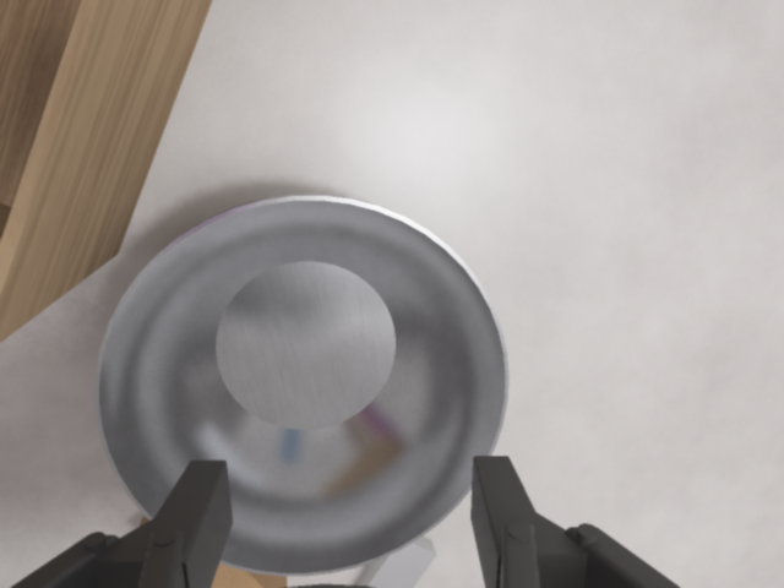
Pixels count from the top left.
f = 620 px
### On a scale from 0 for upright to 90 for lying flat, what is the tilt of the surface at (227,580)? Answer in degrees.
90°.

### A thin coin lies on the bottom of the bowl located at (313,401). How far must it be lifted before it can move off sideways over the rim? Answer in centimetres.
5 centimeters.

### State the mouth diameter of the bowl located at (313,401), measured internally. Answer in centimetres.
14 centimeters.

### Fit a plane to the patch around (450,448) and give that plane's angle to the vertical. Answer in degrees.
20°.

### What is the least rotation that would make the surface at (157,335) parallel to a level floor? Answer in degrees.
53°.

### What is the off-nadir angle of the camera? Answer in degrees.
18°.

